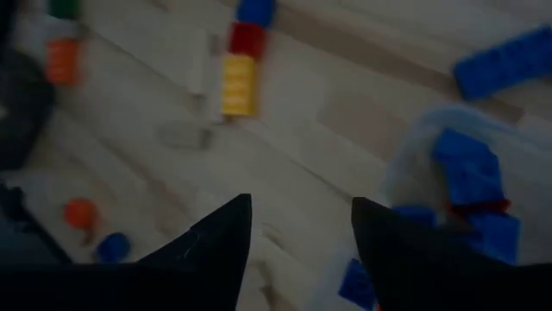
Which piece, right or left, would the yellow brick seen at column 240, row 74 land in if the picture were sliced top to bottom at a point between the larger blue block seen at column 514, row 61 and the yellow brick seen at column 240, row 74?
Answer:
Left.
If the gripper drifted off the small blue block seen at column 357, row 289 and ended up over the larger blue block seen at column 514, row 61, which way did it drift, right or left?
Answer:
Right.
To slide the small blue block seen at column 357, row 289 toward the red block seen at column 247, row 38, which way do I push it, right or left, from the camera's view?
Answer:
Left.
